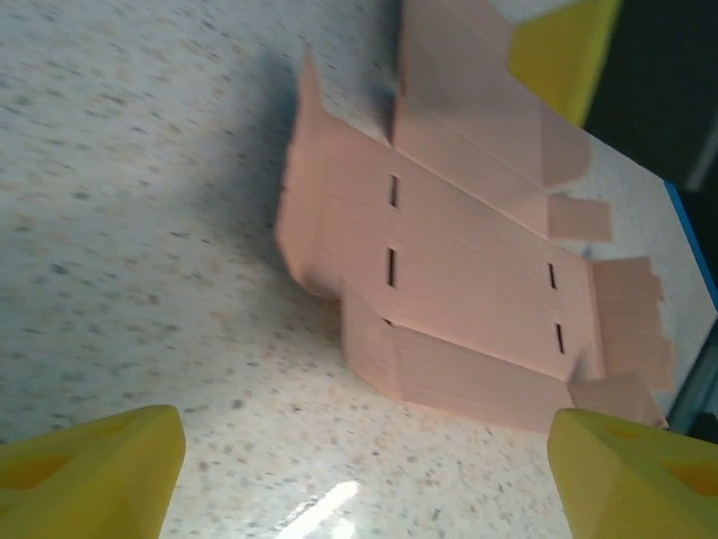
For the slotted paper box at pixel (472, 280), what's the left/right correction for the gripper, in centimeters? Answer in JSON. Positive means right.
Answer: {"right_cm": 6.2}
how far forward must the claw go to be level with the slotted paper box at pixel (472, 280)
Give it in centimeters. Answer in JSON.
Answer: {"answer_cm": 15.7}
